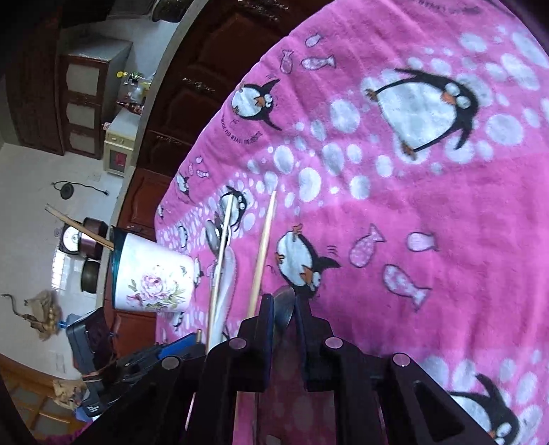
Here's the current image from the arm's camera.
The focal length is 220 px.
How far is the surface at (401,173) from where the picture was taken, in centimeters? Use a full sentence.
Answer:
The surface at (401,173) sits 8.9 centimeters from the camera.
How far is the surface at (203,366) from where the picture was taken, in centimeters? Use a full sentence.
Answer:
The surface at (203,366) sits 6.1 centimeters from the camera.
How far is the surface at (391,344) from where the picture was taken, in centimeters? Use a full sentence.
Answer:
The surface at (391,344) sits 6.9 centimeters from the camera.
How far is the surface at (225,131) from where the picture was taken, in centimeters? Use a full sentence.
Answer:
The surface at (225,131) sits 19.7 centimeters from the camera.
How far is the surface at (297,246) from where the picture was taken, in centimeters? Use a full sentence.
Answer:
The surface at (297,246) sits 13.5 centimeters from the camera.
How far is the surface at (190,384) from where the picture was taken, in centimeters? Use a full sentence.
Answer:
The surface at (190,384) sits 5.7 centimeters from the camera.
